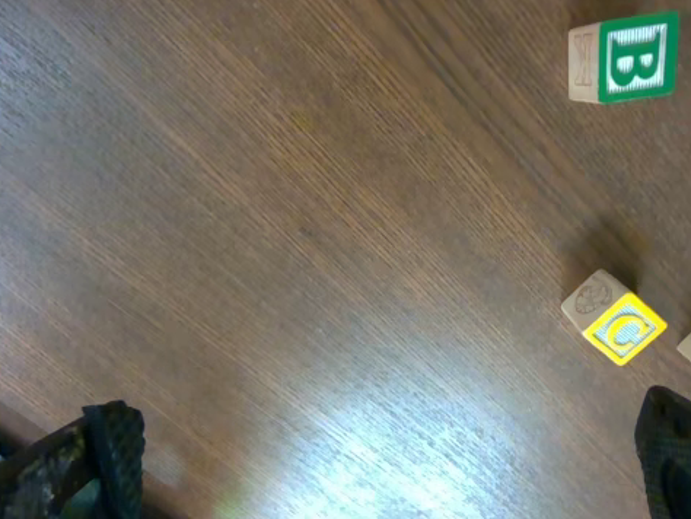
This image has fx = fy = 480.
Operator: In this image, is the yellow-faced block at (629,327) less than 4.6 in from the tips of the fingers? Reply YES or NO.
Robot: NO
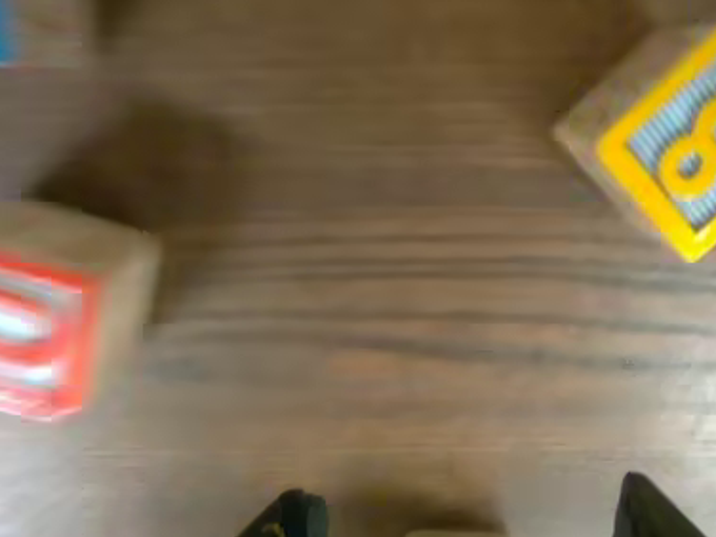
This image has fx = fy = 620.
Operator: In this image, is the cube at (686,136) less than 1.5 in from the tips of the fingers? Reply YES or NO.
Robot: NO
